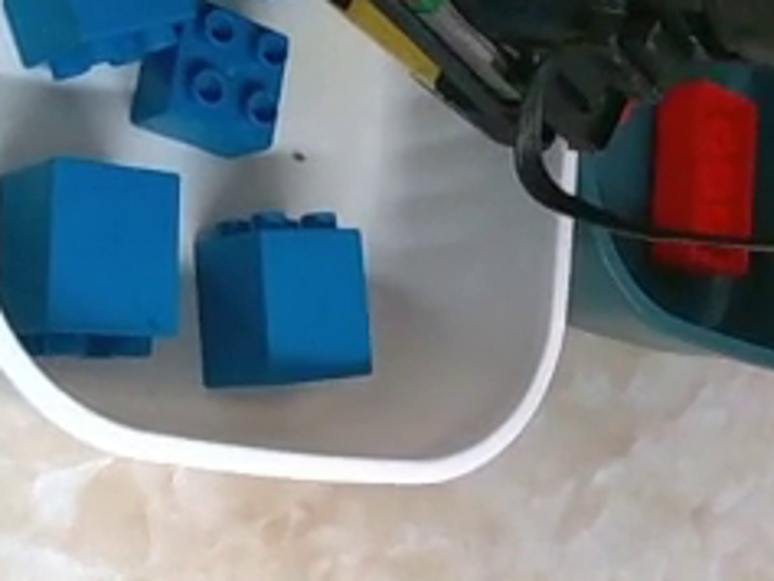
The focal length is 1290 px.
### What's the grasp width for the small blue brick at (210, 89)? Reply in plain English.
Width-wise, the small blue brick at (210, 89) comes in at 3.5 cm.

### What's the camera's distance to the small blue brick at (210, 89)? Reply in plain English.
The image puts the small blue brick at (210, 89) at a depth of 32.2 cm.

